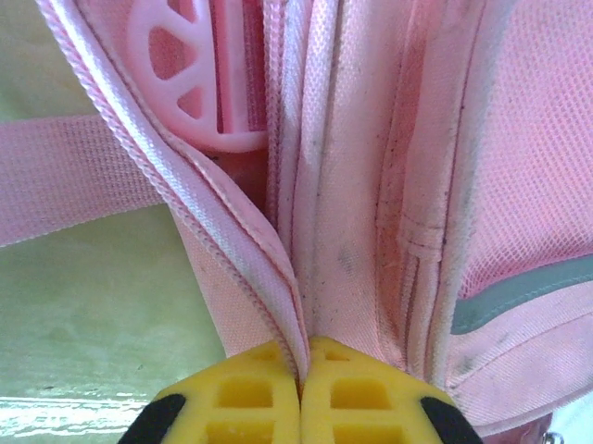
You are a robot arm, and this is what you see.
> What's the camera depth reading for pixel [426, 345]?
10.1 centimetres
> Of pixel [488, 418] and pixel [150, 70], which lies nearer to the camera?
pixel [150, 70]
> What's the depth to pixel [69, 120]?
8.1 centimetres
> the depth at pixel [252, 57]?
8.1 centimetres
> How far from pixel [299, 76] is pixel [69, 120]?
5.2 centimetres
